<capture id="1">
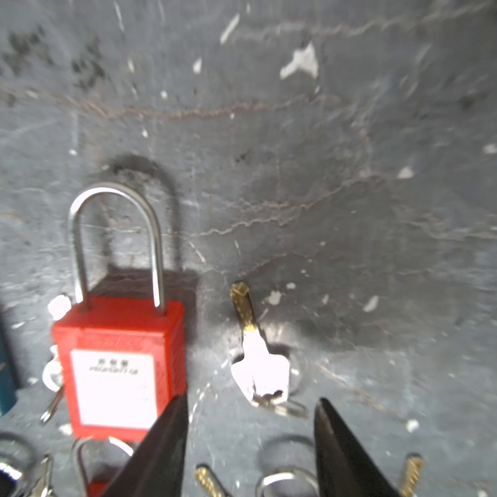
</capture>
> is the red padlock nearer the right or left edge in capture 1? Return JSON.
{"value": "left"}
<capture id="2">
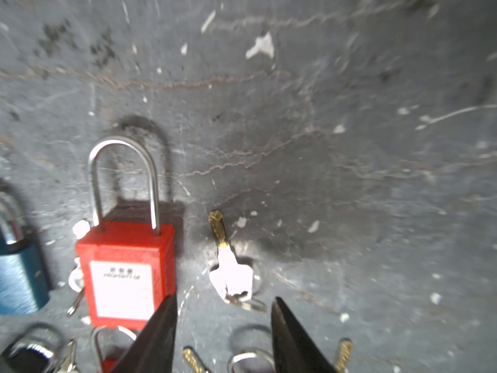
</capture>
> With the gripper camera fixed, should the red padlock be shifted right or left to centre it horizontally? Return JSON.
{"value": "right"}
